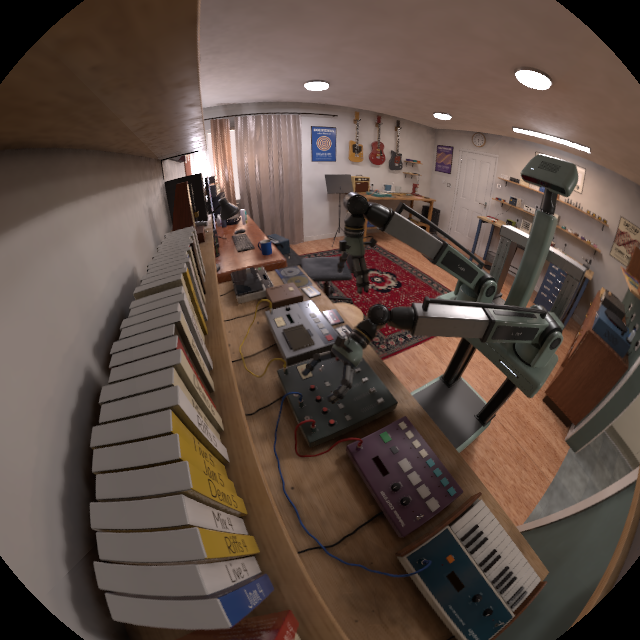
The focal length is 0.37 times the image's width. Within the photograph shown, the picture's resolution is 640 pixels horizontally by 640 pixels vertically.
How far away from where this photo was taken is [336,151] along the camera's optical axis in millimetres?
3301

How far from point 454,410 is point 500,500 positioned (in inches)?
29.08

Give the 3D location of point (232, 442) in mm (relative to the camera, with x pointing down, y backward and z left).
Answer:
(124, -209, 88)

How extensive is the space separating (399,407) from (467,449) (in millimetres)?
1063

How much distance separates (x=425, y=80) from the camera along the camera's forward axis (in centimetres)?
133.2

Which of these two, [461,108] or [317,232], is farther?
[317,232]

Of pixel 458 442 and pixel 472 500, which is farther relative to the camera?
pixel 458 442

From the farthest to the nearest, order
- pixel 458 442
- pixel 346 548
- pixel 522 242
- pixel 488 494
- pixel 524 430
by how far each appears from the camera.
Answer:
pixel 524 430 > pixel 458 442 > pixel 522 242 > pixel 488 494 > pixel 346 548

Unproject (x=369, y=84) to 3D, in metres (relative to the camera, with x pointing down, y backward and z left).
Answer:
(-2.658, -1.726, -0.559)

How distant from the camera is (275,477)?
52.4 cm

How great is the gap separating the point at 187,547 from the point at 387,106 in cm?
439.7

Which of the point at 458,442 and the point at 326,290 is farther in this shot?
the point at 326,290

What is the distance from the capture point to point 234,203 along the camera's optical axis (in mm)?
3153

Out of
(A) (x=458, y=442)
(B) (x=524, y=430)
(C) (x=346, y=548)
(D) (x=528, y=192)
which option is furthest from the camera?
(D) (x=528, y=192)

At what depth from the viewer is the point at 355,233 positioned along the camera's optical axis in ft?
2.12

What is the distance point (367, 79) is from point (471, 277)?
2.52 metres

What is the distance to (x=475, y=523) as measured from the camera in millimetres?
343

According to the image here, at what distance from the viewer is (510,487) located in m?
0.92

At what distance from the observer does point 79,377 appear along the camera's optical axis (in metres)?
0.18

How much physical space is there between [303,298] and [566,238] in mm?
4141

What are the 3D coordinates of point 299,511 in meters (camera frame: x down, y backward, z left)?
(0.467, -0.452, 0.050)

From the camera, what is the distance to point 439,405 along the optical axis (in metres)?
1.24

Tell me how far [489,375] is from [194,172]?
4.12 metres
